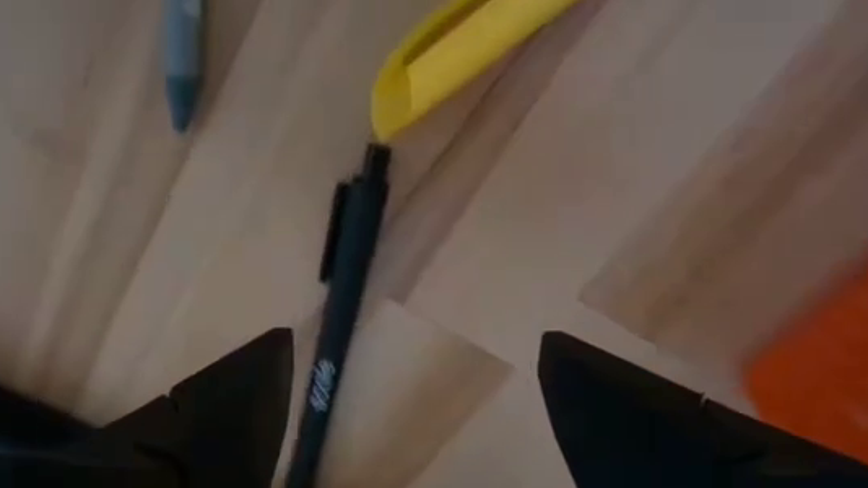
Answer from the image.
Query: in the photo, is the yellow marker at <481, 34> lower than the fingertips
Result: No.
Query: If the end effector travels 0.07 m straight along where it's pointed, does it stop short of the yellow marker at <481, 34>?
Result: No.
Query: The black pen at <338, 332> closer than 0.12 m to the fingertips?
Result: Yes.
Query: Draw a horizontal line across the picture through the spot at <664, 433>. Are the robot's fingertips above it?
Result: Yes.
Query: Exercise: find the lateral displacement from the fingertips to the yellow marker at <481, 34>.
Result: Right 0.012 m.
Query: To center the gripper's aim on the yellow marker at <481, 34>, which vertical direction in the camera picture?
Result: Up.
